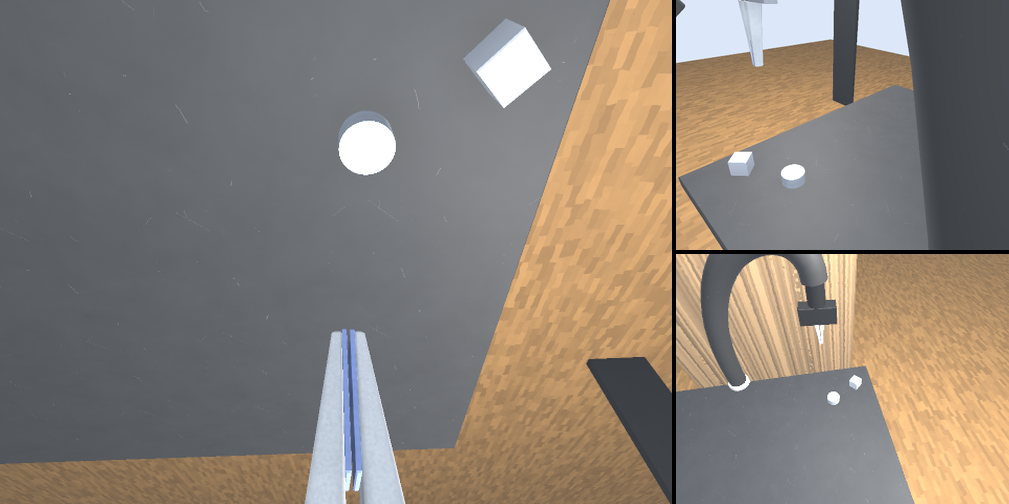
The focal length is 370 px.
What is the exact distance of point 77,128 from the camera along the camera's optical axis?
1.151 feet

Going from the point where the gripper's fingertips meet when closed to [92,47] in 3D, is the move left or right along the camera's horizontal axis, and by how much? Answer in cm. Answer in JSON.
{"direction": "left", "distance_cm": 20.4}

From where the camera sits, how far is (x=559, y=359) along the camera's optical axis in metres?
2.023

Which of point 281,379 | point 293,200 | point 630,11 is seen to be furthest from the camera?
point 630,11

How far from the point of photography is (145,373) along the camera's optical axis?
0.617 metres

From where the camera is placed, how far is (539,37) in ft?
1.005

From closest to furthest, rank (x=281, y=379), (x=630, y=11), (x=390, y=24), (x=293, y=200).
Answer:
1. (x=390, y=24)
2. (x=293, y=200)
3. (x=281, y=379)
4. (x=630, y=11)

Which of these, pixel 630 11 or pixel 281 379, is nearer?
pixel 281 379

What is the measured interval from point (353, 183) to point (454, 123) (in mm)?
113

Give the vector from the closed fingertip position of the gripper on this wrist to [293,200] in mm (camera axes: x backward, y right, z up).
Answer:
(-295, -49, 83)

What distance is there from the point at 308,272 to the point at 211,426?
472 mm

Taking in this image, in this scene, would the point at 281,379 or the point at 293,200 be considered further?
the point at 281,379

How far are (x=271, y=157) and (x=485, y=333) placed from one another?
405mm

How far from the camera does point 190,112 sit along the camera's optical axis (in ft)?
1.122

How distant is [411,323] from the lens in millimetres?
542

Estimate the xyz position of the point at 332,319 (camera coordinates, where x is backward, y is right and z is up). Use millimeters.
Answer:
(-534, -5, -97)

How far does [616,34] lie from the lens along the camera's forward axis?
3.349ft

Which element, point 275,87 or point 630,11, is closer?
point 275,87

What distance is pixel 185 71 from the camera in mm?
319

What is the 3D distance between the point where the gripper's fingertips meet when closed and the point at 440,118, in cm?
29.8

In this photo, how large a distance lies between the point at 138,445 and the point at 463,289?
29.64 inches

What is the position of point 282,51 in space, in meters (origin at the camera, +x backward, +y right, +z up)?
(-0.311, -0.044, 0.167)

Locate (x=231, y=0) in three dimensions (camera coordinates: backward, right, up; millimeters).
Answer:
(-287, -81, 194)

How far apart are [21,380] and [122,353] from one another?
0.211 m

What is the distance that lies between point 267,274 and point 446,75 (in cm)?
30.0

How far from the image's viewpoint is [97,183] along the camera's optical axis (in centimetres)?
38.8

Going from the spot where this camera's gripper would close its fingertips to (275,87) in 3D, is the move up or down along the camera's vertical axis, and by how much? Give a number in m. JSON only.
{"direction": "up", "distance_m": 0.171}
